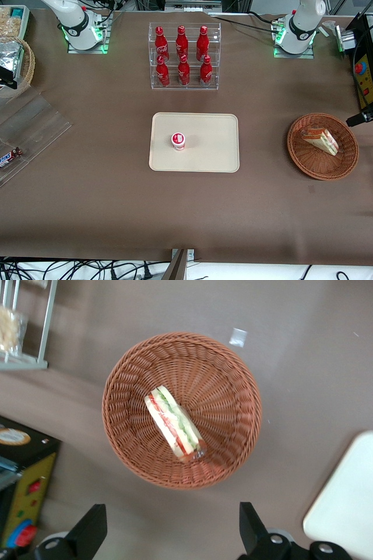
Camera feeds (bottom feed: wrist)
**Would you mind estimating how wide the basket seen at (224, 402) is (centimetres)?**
29.1

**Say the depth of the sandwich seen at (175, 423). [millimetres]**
379

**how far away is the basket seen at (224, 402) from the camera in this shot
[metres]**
0.447

